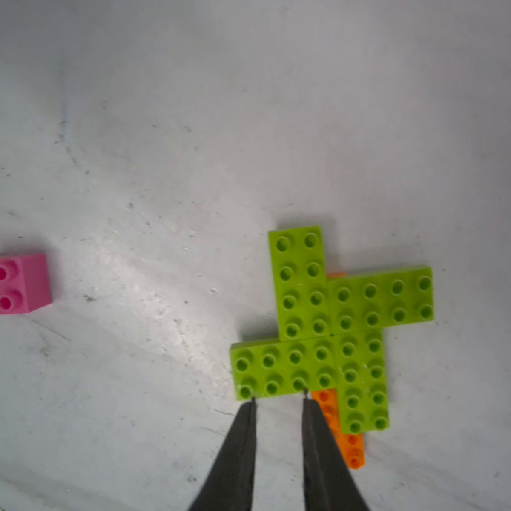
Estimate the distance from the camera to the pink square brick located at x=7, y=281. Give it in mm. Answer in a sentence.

The pink square brick located at x=7, y=281 is at a depth of 166 millimeters.

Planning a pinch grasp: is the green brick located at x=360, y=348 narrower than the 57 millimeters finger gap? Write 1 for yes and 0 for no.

1

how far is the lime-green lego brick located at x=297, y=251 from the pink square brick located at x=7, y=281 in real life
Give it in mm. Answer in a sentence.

The lime-green lego brick located at x=297, y=251 lies at a distance from the pink square brick located at x=7, y=281 of about 169 millimeters.

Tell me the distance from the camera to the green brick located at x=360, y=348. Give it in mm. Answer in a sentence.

The green brick located at x=360, y=348 lies at roughly 175 millimeters from the camera.

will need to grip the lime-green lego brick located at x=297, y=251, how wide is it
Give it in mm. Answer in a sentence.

A grasp on the lime-green lego brick located at x=297, y=251 requires a jaw opening of about 31 millimeters.

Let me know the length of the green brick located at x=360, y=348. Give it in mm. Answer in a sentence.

The real-world length of the green brick located at x=360, y=348 comes to approximately 60 millimeters.

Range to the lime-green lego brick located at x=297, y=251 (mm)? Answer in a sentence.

The distance between the lens and the lime-green lego brick located at x=297, y=251 is 168 millimeters.

